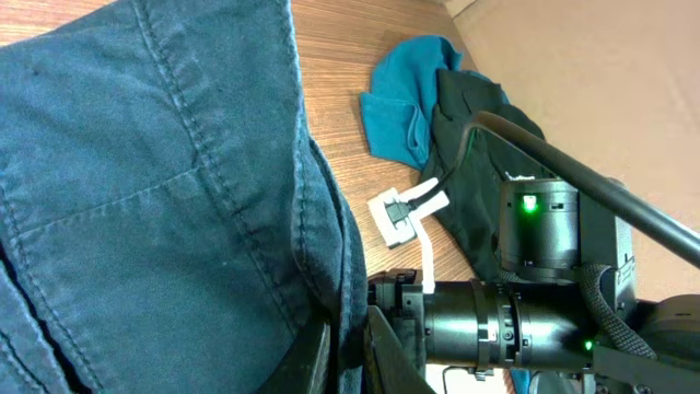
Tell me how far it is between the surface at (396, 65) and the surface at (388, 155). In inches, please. The segment joining the surface at (396, 65) and the surface at (388, 155) has a length of 5.6 in.
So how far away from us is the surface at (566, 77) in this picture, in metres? The surface at (566, 77) is at a depth of 0.610 m.
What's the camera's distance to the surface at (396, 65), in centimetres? In camera coordinates, the surface at (396, 65) has a depth of 47.1 cm.
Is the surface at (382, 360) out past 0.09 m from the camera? No
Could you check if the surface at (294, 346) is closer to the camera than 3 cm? No
